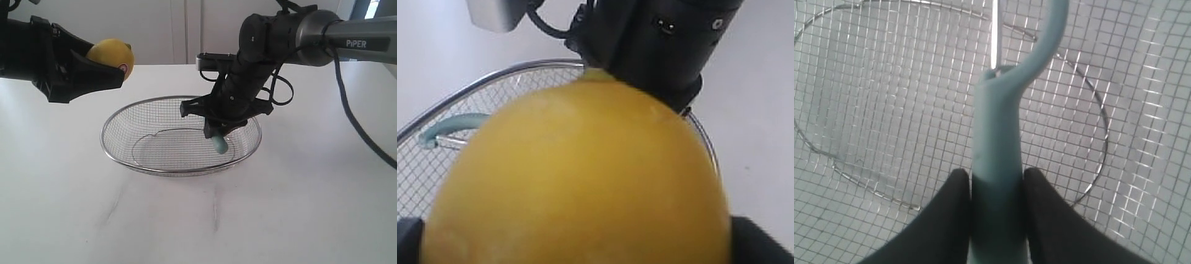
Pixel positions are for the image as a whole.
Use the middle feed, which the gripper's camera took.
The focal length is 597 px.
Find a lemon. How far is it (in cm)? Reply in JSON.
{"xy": [573, 242], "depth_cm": 8.7}
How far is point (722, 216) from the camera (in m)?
0.102
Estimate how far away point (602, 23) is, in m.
0.320
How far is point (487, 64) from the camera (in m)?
0.528
